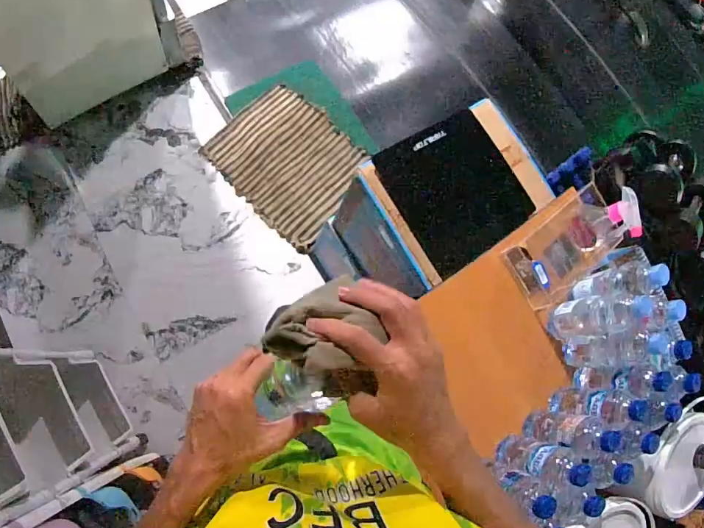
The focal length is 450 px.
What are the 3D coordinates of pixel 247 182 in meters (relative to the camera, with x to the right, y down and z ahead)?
(-0.355, -0.273, 1.489)

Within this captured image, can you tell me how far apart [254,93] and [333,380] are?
1500 mm

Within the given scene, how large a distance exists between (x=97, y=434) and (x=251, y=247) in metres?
0.789

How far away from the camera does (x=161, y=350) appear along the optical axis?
4.424 ft

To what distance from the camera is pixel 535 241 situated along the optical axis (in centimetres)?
79.7

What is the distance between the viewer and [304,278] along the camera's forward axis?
147.0cm

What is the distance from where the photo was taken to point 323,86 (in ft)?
5.414

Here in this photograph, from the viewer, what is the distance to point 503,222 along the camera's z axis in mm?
838

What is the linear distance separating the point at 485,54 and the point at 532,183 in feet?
4.239

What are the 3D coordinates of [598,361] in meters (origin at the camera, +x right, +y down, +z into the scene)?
(0.421, 0.175, 0.676)

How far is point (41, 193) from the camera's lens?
135.5 centimetres

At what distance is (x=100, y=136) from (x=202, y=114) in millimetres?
404

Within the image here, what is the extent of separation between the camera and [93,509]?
0.729 metres

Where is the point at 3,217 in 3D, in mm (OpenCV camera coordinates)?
(-1302, -136, 1322)

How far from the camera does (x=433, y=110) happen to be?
1735 mm

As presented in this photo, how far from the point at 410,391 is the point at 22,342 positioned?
1.492 meters

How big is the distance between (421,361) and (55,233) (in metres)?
1.513

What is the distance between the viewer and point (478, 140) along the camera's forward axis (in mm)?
870
